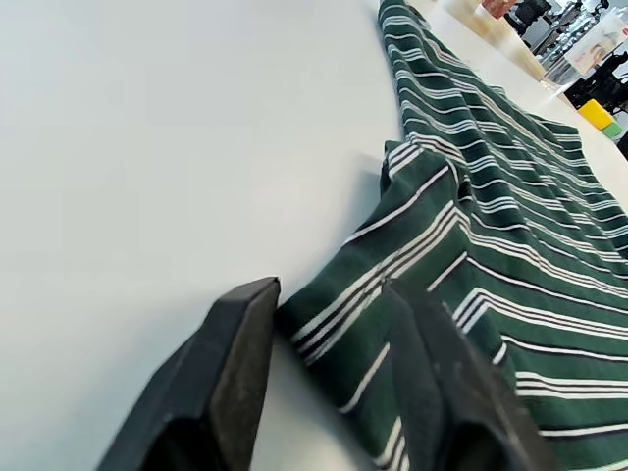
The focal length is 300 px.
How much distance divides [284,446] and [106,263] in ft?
0.24

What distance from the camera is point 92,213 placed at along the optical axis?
90mm

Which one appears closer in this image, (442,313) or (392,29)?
(442,313)

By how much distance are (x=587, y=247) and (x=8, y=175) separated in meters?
0.38

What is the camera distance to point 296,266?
117 millimetres

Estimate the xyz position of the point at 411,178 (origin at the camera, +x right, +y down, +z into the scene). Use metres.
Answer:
(0.042, -0.036, 0.138)

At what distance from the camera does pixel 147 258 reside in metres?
0.09

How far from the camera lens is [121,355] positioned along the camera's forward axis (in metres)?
0.08

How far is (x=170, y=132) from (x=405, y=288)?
0.345 feet

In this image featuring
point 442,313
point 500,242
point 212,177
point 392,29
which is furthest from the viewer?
point 392,29

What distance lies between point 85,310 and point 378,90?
8.60 inches

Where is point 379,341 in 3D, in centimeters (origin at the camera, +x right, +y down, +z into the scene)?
(2.1, 3.1, 10.5)

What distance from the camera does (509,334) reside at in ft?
0.49

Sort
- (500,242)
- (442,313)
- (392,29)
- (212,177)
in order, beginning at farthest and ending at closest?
1. (392,29)
2. (500,242)
3. (212,177)
4. (442,313)

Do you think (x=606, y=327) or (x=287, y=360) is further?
(x=606, y=327)

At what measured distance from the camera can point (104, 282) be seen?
0.276ft

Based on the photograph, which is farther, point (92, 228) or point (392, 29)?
point (392, 29)

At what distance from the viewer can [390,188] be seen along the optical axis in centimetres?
13.0

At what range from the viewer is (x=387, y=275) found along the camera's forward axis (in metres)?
0.12

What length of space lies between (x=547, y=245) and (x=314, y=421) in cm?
21.6

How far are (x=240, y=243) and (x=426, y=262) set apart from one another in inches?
3.14

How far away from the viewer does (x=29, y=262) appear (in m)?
0.08

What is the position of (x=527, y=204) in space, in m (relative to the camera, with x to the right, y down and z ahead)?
(0.165, -0.040, 0.238)
